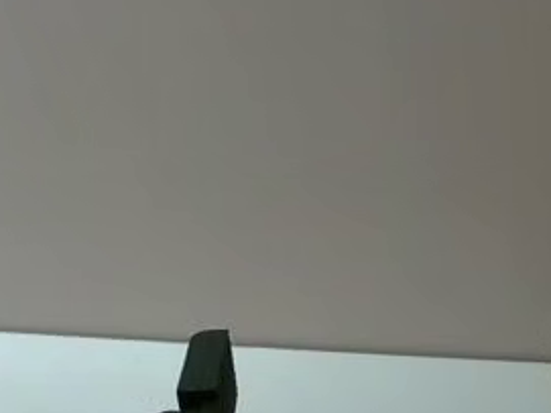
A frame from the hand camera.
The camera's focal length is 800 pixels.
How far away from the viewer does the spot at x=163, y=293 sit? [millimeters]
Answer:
596 millimeters.
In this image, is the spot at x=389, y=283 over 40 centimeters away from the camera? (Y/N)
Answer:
Y.
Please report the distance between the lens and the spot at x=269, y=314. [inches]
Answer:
22.7 inches.
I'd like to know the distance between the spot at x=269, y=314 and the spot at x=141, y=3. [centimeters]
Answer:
23.2 centimeters.
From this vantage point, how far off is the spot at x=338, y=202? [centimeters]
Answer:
51.1 centimeters.
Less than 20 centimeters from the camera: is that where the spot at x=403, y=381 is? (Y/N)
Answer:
N.
